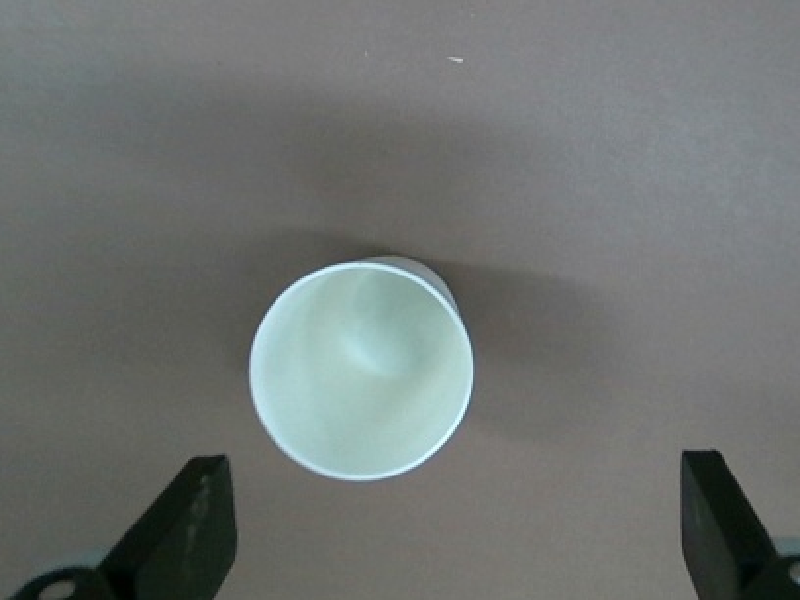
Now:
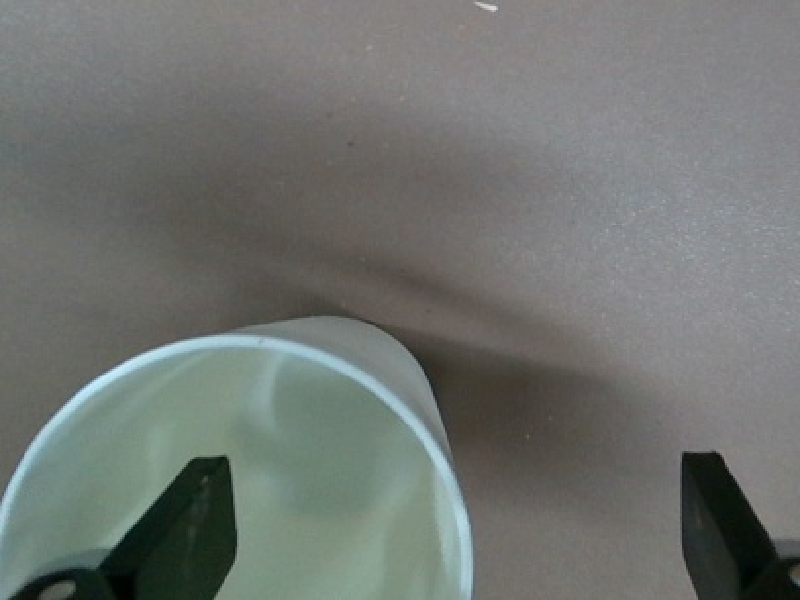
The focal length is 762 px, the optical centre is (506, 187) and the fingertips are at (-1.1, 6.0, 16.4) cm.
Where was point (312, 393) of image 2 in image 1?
[383, 297]
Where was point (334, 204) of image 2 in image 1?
[379, 182]
